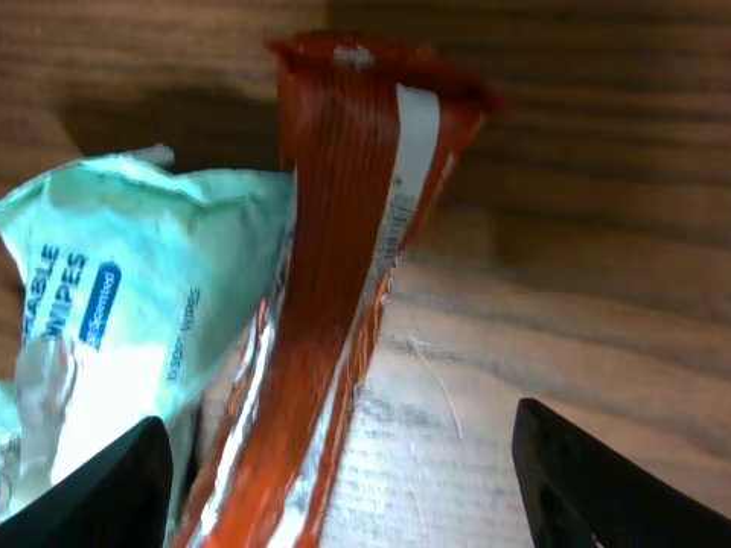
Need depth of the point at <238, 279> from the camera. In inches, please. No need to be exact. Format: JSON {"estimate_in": 4}
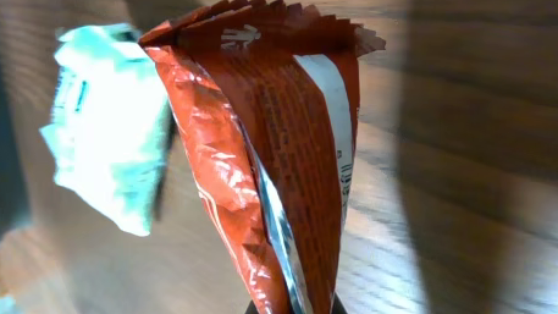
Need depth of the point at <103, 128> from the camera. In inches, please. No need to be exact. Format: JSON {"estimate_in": 7}
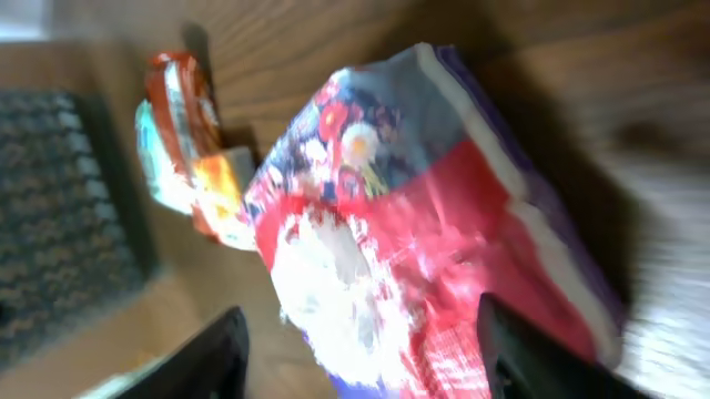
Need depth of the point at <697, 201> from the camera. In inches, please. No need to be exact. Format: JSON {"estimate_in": 4}
